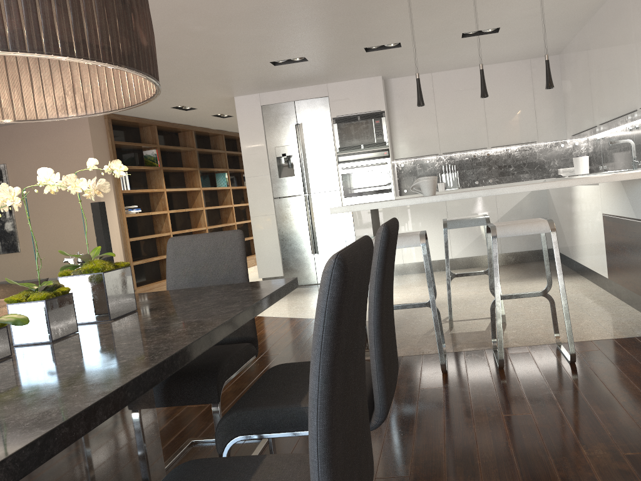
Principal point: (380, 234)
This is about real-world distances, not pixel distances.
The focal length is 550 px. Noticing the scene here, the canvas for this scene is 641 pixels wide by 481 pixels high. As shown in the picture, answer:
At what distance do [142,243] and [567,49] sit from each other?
6189mm

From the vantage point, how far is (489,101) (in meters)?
6.92

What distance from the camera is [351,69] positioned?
20.6 feet

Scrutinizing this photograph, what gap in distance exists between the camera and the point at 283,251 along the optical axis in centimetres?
712

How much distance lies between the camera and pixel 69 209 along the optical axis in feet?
23.0

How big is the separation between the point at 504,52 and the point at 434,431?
5.08 meters

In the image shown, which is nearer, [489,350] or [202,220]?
[489,350]

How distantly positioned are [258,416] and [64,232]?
666 cm

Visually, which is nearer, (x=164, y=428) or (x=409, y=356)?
(x=164, y=428)

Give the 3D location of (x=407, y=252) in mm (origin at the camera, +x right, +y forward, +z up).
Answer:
(329, 6942, -215)

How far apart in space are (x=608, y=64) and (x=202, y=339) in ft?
15.7

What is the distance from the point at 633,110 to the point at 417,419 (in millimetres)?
3288

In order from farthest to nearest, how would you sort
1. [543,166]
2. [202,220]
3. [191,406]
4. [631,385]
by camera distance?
[202,220] → [543,166] → [191,406] → [631,385]

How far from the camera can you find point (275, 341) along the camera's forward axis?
4.35 metres

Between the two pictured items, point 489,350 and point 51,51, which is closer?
point 51,51

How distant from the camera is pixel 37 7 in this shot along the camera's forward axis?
115cm

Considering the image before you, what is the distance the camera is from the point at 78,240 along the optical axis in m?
7.01

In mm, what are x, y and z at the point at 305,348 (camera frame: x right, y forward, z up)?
(-555, 4019, -828)

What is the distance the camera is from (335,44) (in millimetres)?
5205

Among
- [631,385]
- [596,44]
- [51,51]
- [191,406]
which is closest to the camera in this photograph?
[51,51]

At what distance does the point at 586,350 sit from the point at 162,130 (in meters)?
7.34

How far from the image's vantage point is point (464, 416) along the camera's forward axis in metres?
2.51

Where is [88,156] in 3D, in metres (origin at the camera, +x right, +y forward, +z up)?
(-3.63, 6.84, 0.98)
